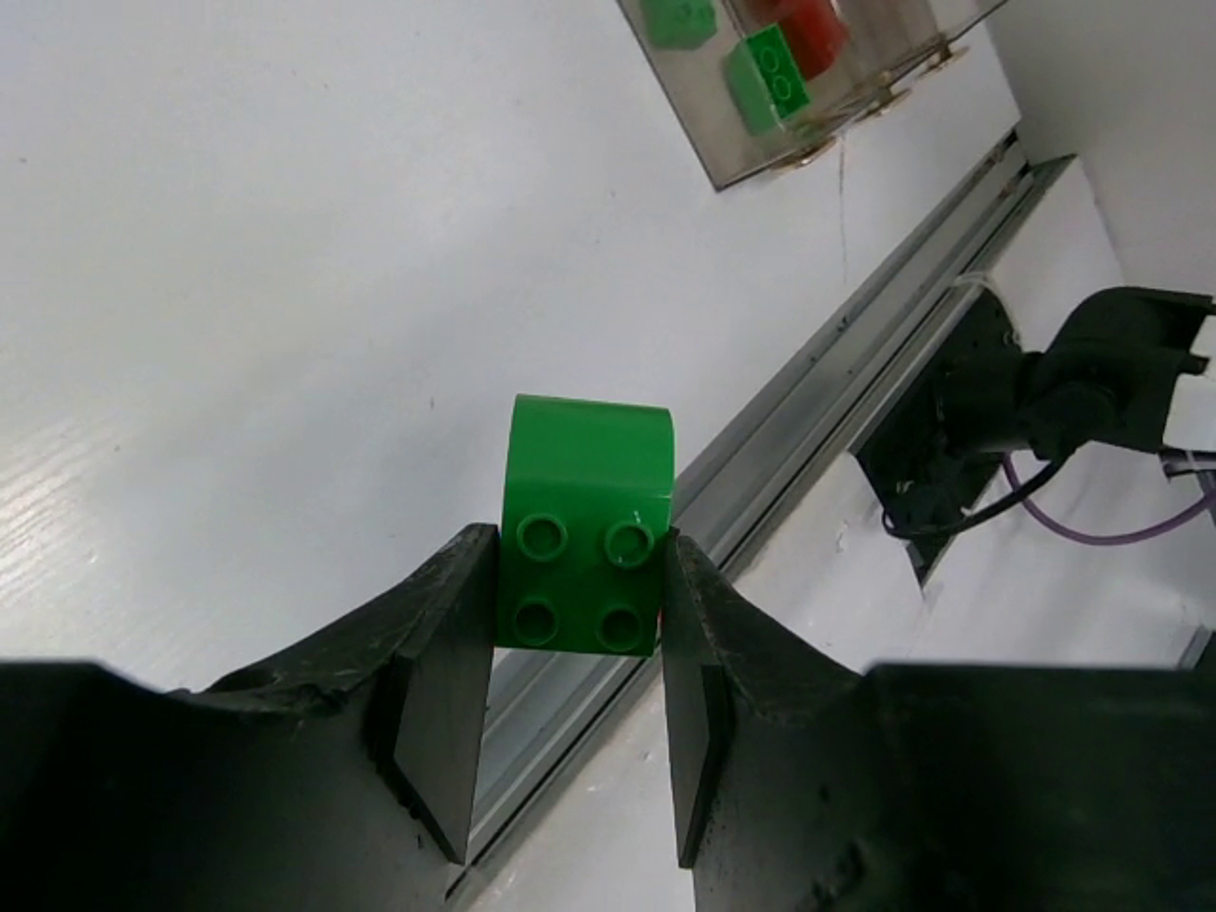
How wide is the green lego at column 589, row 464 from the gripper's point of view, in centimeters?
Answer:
roughly 3.0cm
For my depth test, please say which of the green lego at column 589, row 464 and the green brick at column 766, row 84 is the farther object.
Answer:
My answer is the green brick.
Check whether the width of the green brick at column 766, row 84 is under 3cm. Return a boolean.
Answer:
false
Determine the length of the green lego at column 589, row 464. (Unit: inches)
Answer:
Somewhere around 1.9in.
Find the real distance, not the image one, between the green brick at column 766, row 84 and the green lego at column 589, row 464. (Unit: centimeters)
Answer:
Straight line: 35.5cm.
